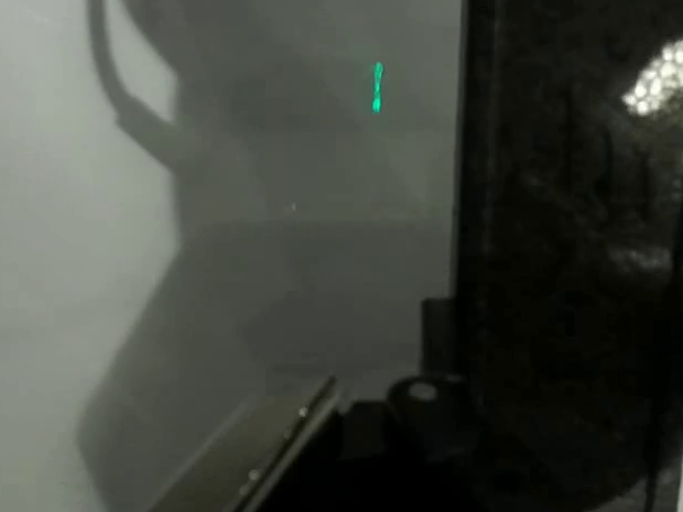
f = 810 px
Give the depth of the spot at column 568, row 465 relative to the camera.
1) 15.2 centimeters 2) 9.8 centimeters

1

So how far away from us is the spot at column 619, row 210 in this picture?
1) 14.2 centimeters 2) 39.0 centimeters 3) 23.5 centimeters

1

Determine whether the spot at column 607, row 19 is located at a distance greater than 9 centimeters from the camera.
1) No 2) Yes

2

